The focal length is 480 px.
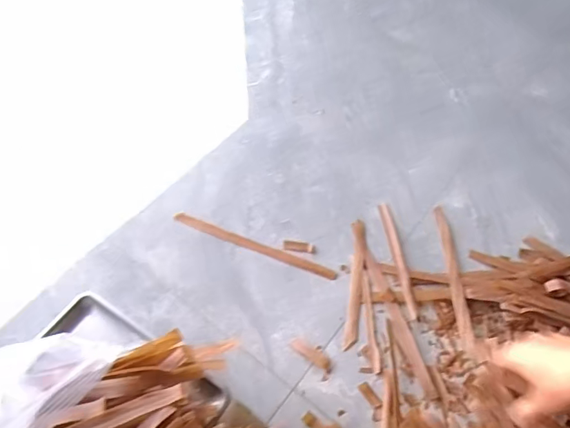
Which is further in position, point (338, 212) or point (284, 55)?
point (284, 55)

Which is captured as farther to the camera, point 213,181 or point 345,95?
point 345,95

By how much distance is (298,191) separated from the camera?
0.854 meters

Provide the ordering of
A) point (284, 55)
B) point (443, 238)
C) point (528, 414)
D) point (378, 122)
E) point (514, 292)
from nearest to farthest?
point (528, 414), point (514, 292), point (443, 238), point (378, 122), point (284, 55)

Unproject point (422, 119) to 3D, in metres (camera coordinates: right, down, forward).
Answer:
(0.277, -0.190, 0.964)

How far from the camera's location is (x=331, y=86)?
101.4 cm

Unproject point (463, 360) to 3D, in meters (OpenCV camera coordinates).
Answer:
(0.254, 0.209, 0.682)

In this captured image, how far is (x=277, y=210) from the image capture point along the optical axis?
0.828 m

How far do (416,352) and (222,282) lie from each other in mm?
313

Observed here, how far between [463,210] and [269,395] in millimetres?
455

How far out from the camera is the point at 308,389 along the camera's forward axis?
2.174 feet

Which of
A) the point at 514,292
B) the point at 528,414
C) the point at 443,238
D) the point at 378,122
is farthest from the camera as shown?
the point at 378,122

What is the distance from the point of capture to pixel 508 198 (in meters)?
0.849

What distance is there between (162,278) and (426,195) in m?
0.476

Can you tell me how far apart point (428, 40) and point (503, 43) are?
0.172 metres

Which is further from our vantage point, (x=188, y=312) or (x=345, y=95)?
(x=345, y=95)

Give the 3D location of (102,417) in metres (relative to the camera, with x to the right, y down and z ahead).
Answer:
(-0.176, 0.196, 0.462)

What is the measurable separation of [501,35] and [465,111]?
0.286 meters

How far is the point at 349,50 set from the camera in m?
1.075

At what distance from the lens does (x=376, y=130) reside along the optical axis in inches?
37.16

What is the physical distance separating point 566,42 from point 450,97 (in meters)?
0.362

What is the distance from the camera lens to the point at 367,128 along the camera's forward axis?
0.947m

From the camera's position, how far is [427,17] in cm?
113.4
